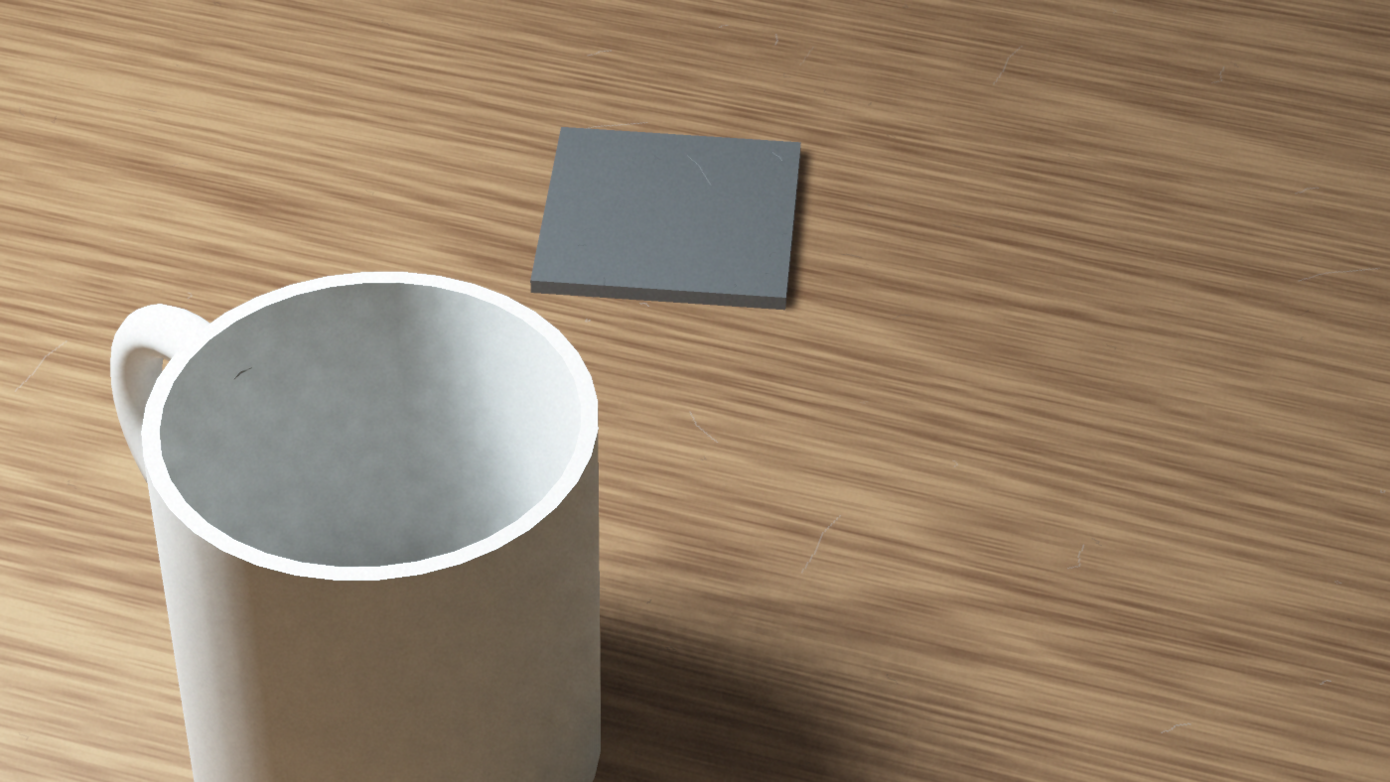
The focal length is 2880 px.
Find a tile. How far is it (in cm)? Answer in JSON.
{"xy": [668, 218], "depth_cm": 66.6}
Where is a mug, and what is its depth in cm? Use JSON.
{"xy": [373, 477], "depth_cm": 55.6}
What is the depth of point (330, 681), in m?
0.484
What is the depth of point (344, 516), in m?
0.561
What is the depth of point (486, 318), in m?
0.522
